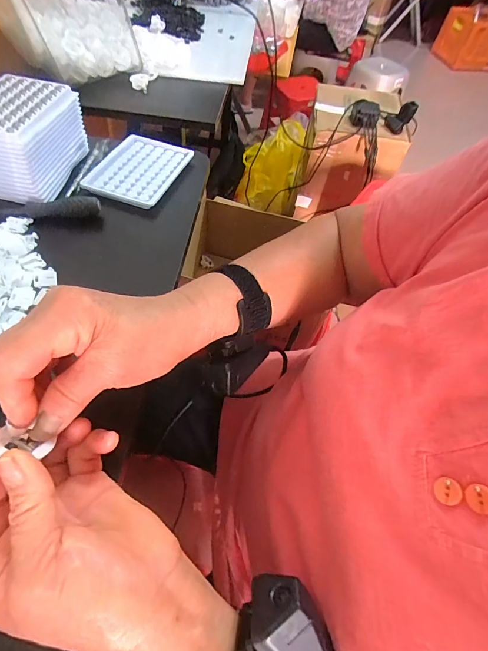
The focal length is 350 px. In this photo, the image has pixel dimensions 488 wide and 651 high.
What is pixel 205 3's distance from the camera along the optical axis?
0.81 metres

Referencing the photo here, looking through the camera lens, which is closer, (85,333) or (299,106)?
(85,333)

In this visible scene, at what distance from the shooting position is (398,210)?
0.27 meters

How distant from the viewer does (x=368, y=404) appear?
0.22 meters

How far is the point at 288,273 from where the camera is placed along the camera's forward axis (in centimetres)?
30.7

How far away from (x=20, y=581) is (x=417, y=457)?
8.03 inches

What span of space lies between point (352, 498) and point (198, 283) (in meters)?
0.17

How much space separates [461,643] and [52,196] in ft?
1.60

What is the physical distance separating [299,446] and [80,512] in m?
0.16

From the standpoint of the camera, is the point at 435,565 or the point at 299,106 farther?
the point at 299,106

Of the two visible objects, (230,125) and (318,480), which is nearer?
(318,480)

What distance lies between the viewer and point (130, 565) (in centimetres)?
17.9

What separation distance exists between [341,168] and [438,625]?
4.057 feet

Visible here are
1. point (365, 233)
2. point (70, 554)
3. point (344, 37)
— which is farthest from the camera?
point (344, 37)

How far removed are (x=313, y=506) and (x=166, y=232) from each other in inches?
17.06

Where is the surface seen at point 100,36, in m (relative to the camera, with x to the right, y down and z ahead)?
(-0.238, -0.479, 0.543)

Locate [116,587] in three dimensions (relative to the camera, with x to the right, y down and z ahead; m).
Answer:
(-0.062, 0.125, 0.169)

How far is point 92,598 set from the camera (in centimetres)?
16.3

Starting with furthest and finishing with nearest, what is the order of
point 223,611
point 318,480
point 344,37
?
point 344,37 > point 318,480 > point 223,611

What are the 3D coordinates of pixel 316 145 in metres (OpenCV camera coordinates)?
(0.239, -0.604, 1.156)

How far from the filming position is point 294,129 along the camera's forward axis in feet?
5.18

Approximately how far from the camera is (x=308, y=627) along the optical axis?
0.600ft

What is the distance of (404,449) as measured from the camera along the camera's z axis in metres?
0.20
